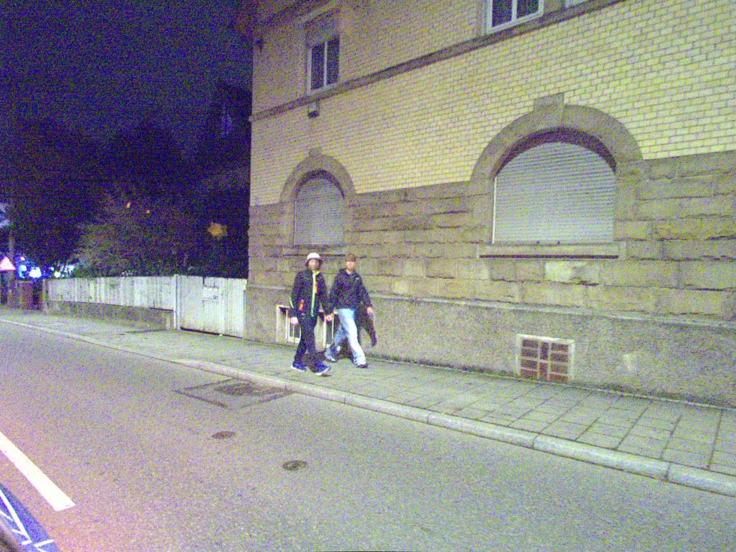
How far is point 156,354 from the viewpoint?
905cm

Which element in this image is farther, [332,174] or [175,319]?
[175,319]

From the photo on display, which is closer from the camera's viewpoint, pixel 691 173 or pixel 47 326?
pixel 691 173

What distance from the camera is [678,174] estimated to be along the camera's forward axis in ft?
16.9

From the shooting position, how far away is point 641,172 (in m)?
5.34

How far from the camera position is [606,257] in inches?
221

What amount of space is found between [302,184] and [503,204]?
4.55 m

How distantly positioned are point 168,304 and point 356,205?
7654mm

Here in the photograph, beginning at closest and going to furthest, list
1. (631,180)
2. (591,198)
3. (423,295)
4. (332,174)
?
(631,180)
(591,198)
(423,295)
(332,174)

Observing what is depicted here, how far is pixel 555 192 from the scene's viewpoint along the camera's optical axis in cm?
624

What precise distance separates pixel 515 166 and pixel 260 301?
6.21 meters

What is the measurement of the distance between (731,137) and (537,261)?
2.40m

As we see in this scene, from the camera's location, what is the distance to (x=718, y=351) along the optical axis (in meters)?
4.85

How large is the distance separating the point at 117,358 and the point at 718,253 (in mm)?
9874

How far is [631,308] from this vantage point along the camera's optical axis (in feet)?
17.8

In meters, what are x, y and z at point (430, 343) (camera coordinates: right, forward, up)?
(0.99, 7.24, -1.04)

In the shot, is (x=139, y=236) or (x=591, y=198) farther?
(x=139, y=236)

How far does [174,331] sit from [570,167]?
10975mm

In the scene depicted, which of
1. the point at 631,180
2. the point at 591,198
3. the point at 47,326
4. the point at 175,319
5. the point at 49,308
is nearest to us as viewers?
the point at 631,180

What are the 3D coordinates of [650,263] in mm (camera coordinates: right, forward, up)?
(3268, 5285, 142)

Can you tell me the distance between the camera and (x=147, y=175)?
130 ft

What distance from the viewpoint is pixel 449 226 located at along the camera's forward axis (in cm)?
708

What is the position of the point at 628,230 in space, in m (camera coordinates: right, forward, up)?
(3.10, 5.44, 0.53)
